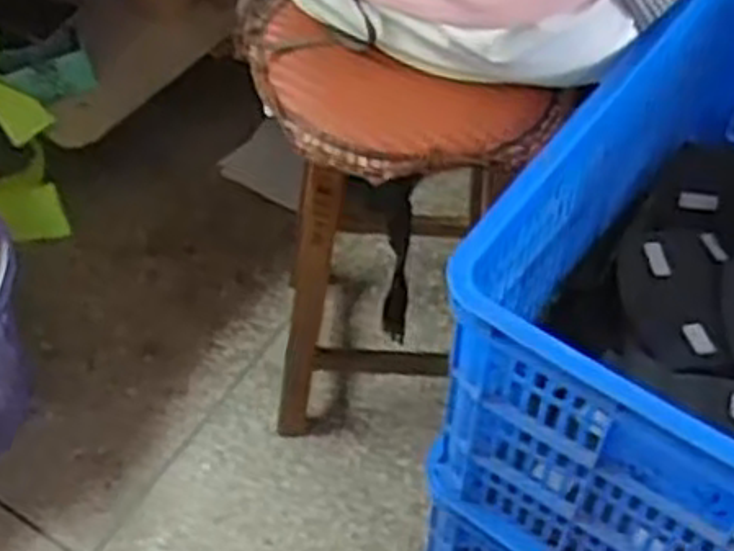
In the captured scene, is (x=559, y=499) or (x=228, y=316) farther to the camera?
(x=228, y=316)

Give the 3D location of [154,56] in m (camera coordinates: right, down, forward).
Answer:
(-0.353, -0.363, 1.799)

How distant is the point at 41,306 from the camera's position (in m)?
1.640

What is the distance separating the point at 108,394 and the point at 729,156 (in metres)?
0.888

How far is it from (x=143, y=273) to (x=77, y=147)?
0.736 ft

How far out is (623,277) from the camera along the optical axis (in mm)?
1153

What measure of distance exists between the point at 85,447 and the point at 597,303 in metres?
0.754

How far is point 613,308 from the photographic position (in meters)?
1.121

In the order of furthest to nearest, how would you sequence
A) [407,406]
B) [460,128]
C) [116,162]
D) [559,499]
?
[116,162], [407,406], [460,128], [559,499]

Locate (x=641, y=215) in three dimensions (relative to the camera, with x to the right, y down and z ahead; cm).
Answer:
(29.0, -6.4, 117.8)

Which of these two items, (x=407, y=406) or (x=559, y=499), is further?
(x=407, y=406)

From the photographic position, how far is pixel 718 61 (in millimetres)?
1210

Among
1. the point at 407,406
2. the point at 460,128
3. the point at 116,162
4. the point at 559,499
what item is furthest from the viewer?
the point at 116,162

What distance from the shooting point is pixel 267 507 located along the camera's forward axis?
1433 mm

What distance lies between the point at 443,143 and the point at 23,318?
89.9 centimetres

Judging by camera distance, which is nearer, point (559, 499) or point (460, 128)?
point (559, 499)

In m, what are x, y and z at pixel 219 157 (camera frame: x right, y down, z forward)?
(-0.246, -0.196, 1.816)

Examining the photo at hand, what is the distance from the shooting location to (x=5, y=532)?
55.26 inches

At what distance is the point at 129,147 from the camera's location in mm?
1751

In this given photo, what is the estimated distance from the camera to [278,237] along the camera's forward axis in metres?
1.851

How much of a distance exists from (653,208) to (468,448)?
15.55 inches

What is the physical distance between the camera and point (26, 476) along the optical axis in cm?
145.4

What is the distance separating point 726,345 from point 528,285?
9.12 inches
